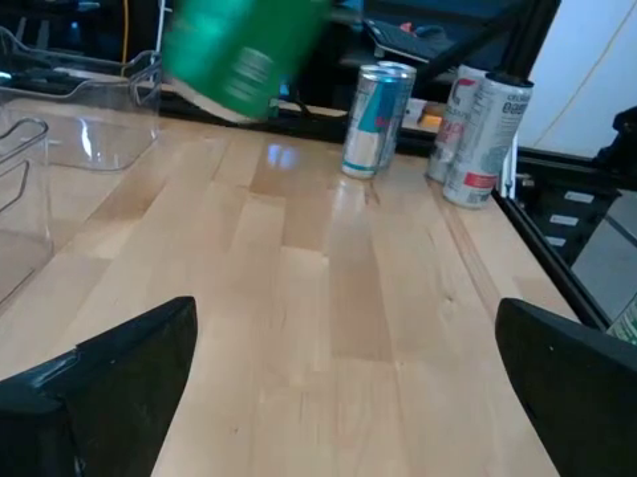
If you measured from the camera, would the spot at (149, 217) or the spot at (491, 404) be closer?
the spot at (491, 404)
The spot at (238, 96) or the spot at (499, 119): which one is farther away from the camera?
the spot at (499, 119)
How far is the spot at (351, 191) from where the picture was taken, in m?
~0.556 m
